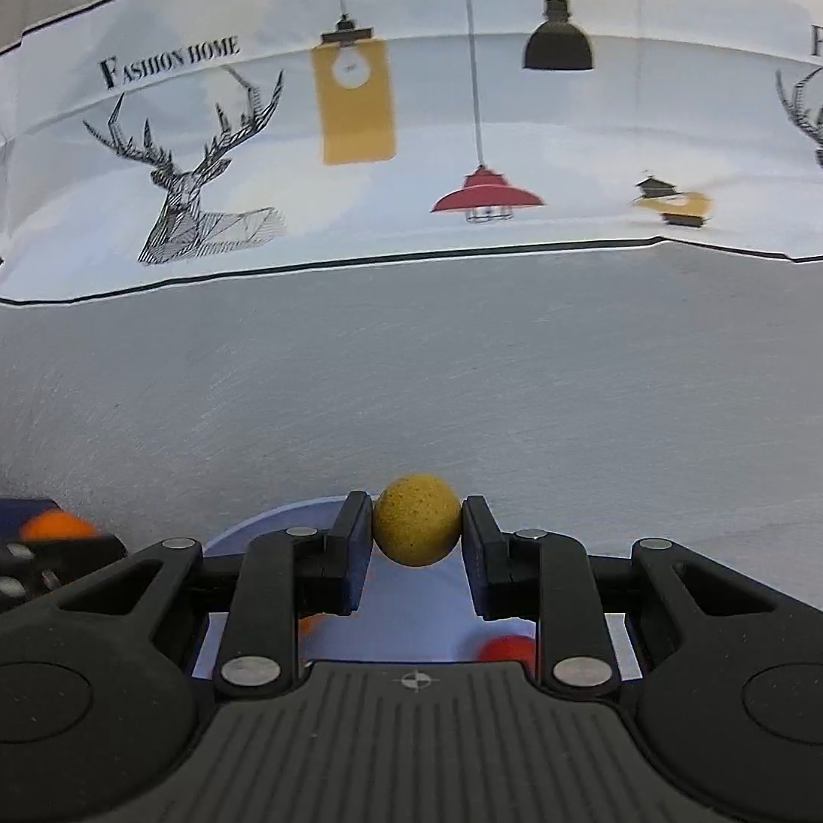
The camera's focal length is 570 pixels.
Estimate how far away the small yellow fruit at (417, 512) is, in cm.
14.6
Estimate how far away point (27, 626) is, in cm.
5.5
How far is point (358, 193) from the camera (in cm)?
42.3
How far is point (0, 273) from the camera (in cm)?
42.7
